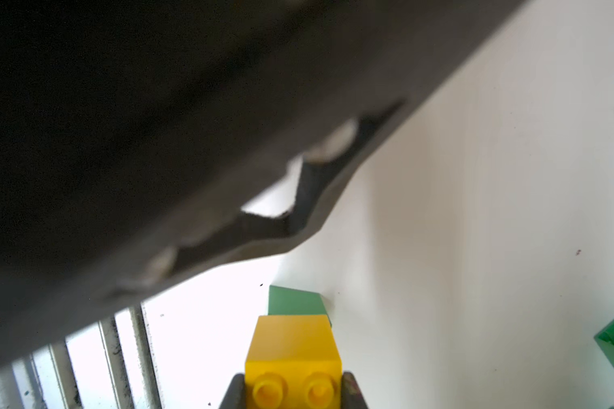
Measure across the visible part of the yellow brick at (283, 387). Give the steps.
True size ≈ 3.0 cm
Opposite edges: (246, 387), (339, 387)
Size in pixels = 339 - 246 = 93 px
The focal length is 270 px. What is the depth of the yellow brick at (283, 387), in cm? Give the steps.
Distance = focal length * true size / size in pixels = 270 * 3.0 / 93 = 8.7 cm
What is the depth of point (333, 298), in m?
0.168
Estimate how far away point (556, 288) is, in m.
0.183
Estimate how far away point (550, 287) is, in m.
0.182
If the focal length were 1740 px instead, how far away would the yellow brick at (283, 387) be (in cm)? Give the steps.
Distance = focal length * true size / size in pixels = 1740 * 3.0 / 93 = 56.1 cm
